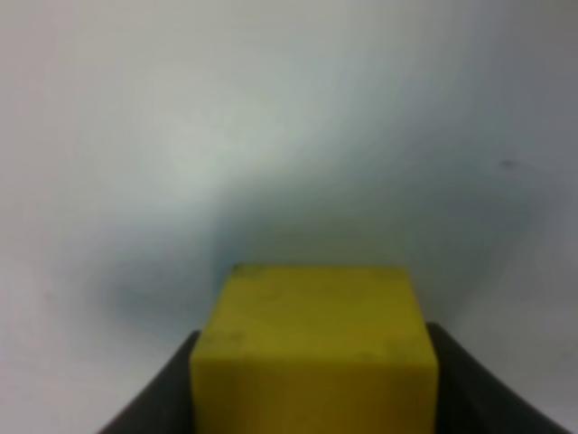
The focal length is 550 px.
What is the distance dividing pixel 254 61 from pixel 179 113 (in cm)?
1.9

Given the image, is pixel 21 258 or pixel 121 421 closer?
pixel 121 421

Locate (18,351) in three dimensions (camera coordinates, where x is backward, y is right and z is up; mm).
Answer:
(-134, -66, -32)

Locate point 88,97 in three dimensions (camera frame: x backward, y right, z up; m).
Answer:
(-0.113, -0.041, 0.025)

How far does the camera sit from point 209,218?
0.122m

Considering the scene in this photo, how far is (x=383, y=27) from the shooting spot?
109mm

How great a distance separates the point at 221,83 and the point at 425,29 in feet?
0.137

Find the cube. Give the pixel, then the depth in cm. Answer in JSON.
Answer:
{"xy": [312, 335], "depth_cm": 10.6}

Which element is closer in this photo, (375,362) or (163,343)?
(375,362)

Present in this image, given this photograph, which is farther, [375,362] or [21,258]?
[21,258]

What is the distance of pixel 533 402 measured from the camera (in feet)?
0.307

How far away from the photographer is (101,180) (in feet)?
0.393

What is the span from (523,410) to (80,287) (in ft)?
0.318

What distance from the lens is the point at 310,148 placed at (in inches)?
4.55

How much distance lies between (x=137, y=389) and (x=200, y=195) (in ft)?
0.135

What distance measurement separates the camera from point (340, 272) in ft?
0.414

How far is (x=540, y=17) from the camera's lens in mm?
108

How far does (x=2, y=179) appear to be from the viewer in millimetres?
121
